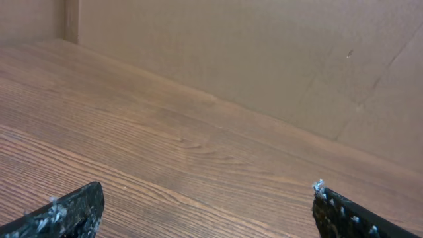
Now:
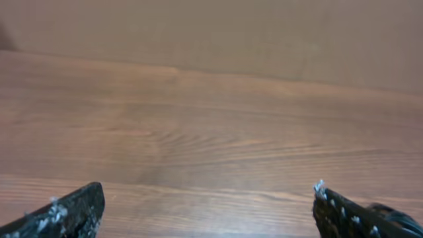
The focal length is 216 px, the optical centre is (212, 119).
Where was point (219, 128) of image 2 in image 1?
[253, 157]
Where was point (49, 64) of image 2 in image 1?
[99, 60]
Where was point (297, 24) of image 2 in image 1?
[345, 81]
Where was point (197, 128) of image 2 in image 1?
[230, 150]
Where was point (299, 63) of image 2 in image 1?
[340, 121]
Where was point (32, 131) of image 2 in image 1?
[62, 102]
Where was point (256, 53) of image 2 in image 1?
[298, 100]
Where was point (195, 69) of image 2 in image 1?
[233, 101]
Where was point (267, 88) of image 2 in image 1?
[304, 138]
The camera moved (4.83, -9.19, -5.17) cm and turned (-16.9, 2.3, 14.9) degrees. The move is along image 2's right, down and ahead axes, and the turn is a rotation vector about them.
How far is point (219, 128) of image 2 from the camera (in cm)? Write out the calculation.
Same point in image 1: (253, 157)
Lens distortion: small
With the camera's turn undone = (253, 157) rotated by (16.9, -2.3, -14.9) degrees = (244, 83)
Shift in y = 83 − 128 = -45 px
Pixels from centre = 83 − 119 = -36 px
Depth = (focal length × move down − pixels from centre × move ahead) ÷ shift = (216 × (-9.19) − (-36) × (-5.17)) ÷ (-45) = (-1985.04 − 186.12) ÷ (-45) = -2171.16 ÷ (-45) = 48.2 cm
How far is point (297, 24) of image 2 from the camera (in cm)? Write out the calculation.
Same point in image 1: (345, 81)
Lens distortion: small
With the camera's turn undone = (345, 81) rotated by (16.9, -2.3, -14.9) degrees = (325, -25)
Shift in y = -25 − 24 = -49 px
Pixels from centre = -25 − 119 = -144 px
Depth = (focal length × move down − pixels from centre × move ahead) ÷ shift = (216 × (-9.19) − (-144) × (-5.17)) ÷ (-49) = (-1985.04 − 744.48) ÷ (-49) = -2729.52 ÷ (-49) = 55.7 cm
